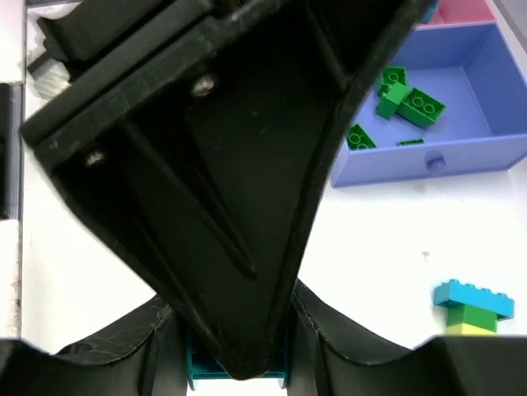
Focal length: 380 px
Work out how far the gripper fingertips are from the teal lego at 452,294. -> ~306 mm
